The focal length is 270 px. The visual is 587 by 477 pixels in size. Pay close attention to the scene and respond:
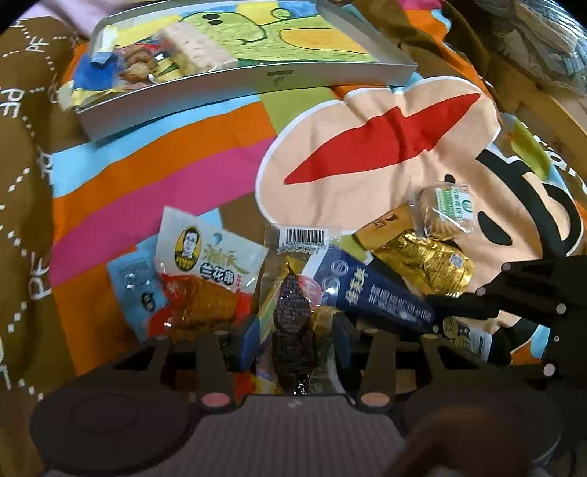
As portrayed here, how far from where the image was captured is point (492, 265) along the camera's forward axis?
0.656ft

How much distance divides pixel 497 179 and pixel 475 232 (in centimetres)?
6.7

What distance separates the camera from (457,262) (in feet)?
0.68

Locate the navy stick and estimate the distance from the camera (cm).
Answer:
[374,297], 17.4 cm

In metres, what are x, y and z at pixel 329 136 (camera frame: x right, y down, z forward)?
(0.028, -0.100, 0.212)

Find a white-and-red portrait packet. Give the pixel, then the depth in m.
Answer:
(206,272), 0.156 m

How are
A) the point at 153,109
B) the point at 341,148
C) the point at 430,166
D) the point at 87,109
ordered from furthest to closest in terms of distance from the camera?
1. the point at 430,166
2. the point at 341,148
3. the point at 153,109
4. the point at 87,109

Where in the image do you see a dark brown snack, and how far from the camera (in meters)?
(293, 319), 0.158 meters

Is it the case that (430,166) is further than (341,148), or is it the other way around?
(430,166)

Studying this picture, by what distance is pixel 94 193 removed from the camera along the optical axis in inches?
6.33

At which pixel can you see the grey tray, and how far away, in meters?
(257,80), 0.188 meters

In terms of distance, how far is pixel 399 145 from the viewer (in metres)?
0.23

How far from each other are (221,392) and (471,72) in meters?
0.44

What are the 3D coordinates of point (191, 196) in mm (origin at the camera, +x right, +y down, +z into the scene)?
(-71, -40, 173)

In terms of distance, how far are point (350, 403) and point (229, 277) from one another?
0.392ft

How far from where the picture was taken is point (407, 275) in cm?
20.5

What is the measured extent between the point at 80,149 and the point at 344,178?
0.762 feet

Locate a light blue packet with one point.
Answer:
(132, 283)

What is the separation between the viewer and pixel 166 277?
0.470 feet

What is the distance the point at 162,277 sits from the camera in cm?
14.2

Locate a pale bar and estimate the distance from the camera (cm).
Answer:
(194, 48), 17.9 cm

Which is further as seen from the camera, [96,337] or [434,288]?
[434,288]

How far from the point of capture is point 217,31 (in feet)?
0.79
